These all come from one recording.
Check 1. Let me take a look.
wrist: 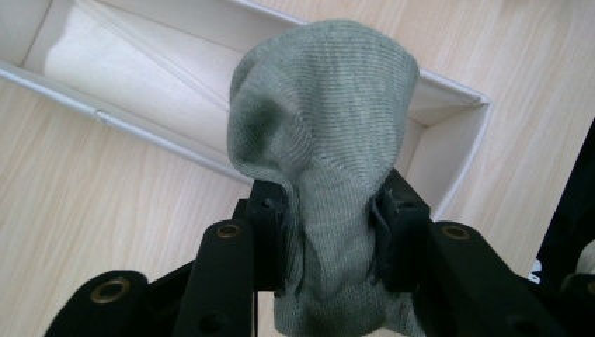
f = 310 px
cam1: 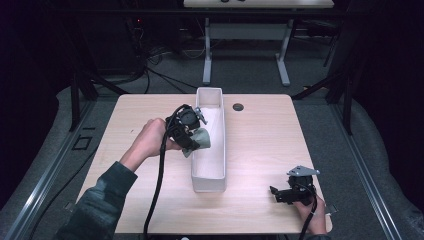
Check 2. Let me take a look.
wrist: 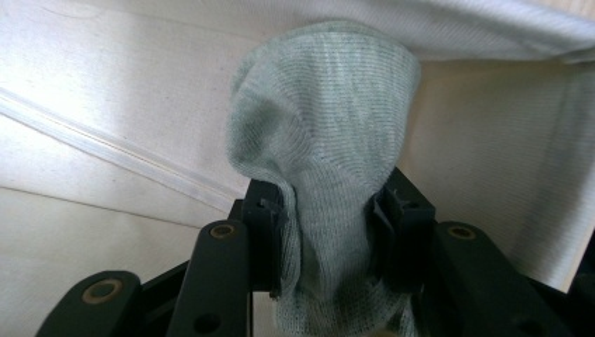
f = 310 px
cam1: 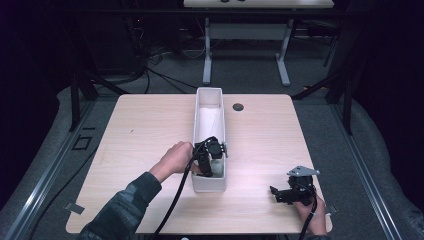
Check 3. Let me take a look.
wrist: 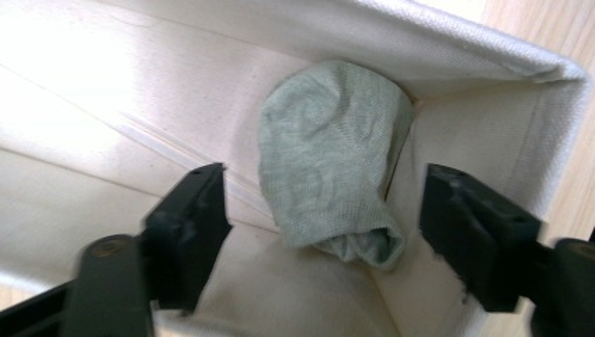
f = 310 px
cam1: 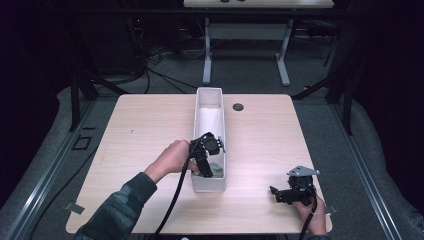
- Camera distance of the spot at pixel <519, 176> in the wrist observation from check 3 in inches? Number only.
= 3.2
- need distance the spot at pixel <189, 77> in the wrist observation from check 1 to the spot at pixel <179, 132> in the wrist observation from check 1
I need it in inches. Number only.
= 2.1
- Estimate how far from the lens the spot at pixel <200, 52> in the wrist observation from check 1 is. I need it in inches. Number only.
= 11.5
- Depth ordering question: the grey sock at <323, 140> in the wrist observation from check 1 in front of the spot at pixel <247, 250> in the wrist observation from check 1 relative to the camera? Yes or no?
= No
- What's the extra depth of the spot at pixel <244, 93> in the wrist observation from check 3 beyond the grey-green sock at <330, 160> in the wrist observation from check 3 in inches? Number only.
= 2.0
